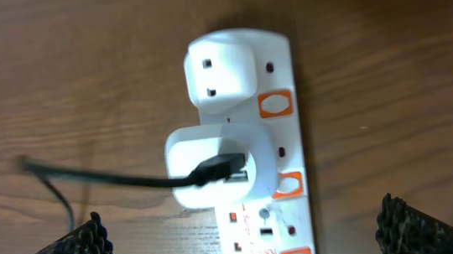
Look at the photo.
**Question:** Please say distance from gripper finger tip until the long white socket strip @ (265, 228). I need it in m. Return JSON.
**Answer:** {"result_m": 0.097}

